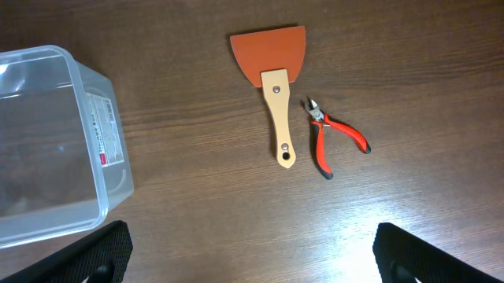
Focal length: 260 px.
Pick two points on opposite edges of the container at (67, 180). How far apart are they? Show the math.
True span ≈ 17.7 cm
Edge pixels: (66, 51), (66, 234)
Apparent span = 234 - 51 = 183 px
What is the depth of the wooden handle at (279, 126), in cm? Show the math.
True span ≈ 12.8 cm
Edge pixels: (273, 71), (285, 167)
Apparent span = sqrt((285 - 273)^2 + (167 - 71)^2) = 97 px
Depth = focal length * true span / apparent span = 260 * 12.8 / 97 = 34.3 cm
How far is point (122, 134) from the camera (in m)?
0.345
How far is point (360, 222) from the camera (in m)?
0.361
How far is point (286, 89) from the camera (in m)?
0.335
